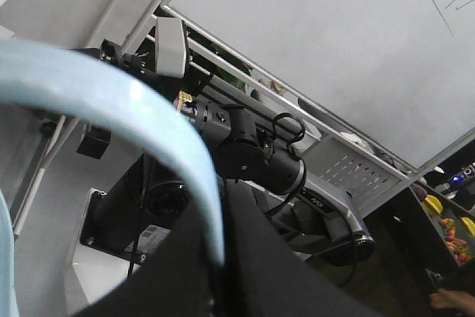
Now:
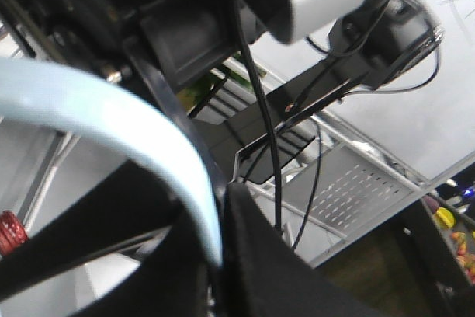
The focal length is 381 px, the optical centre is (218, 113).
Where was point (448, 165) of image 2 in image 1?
[435, 153]
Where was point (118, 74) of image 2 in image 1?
moved
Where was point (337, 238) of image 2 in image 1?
hidden
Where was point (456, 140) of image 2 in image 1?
[441, 128]
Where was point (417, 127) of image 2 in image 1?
[403, 117]
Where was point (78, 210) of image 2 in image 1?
moved
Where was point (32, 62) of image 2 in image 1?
moved
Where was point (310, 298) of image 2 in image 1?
on the gripper
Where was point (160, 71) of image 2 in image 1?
moved
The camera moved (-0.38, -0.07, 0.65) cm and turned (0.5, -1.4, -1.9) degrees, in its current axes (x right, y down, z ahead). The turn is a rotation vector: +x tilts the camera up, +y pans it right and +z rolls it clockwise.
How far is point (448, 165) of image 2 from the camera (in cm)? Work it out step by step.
Same point in image 1: (435, 153)
Lens distortion: small
With the camera's turn undone = (435, 153) rotated by (-0.5, 1.4, 1.9) degrees = (446, 164)
Disparity in x = 446 - 448 = -2 px, too small to triangulate
Depth by eye: about 119.8 cm
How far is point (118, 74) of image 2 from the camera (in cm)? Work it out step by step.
Same point in image 1: it moved, so can't triangulate
Depth by eye: about 14.1 cm
